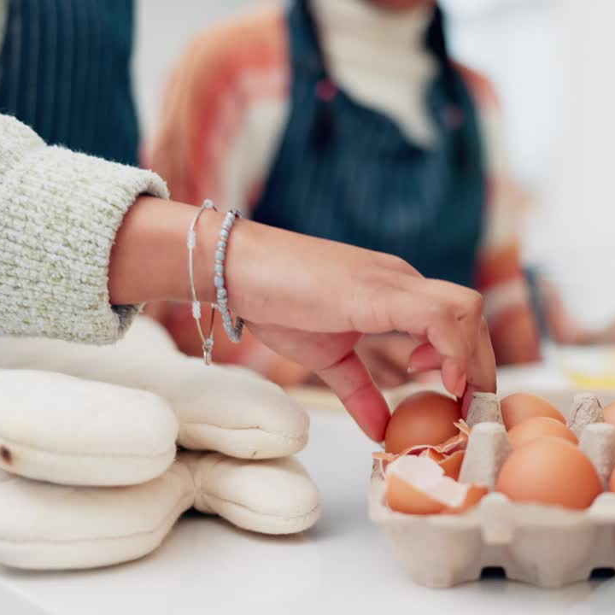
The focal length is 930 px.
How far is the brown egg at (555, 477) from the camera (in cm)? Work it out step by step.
Opposite edges: (498, 473), (603, 488)
Physical size ≈ 5.5 cm
Apparent size = √((603 − 498)² + (488 − 473)²) = 106 px
Distance from the camera = focal length × physical size ÷ apparent size = 930 × 5.5 ÷ 106 = 48.3 cm
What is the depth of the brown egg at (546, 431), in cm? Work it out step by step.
Opposite edges: (508, 435), (574, 433)
Physical size ≈ 4.0 cm
Apparent size = √((574 − 508)² + (435 − 433)²) = 66 px
Distance from the camera = focal length × physical size ÷ apparent size = 930 × 4.0 ÷ 66 = 56.4 cm
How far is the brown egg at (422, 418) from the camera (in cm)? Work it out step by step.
Opposite edges: (385, 429), (461, 412)
Physical size ≈ 5.0 cm
Apparent size = √((461 − 385)² + (429 − 412)²) = 78 px
Distance from the camera = focal length × physical size ÷ apparent size = 930 × 5.0 ÷ 78 = 59.6 cm
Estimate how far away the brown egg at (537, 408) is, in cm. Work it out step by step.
Opposite edges: (503, 421), (563, 415)
Physical size ≈ 4.0 cm
Apparent size = √((563 − 503)² + (421 − 415)²) = 60 px
Distance from the camera = focal length × physical size ÷ apparent size = 930 × 4.0 ÷ 60 = 62.0 cm
